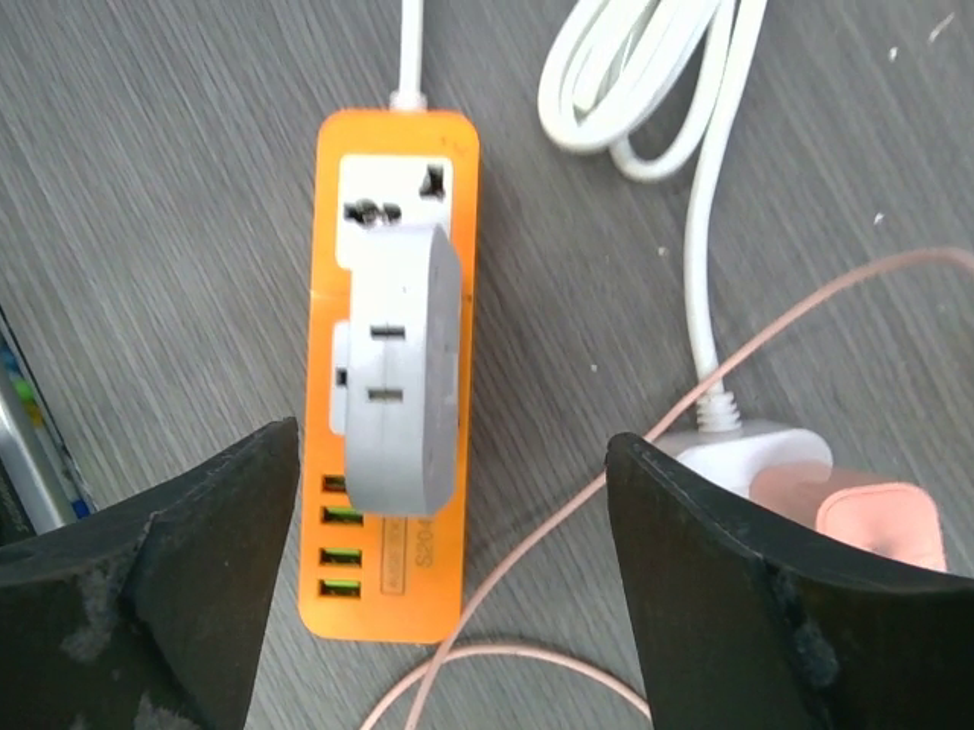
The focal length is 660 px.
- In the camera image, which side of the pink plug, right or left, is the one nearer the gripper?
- Left
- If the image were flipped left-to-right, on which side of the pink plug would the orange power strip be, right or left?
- Right
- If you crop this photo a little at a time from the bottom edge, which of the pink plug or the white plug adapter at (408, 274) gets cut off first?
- The pink plug
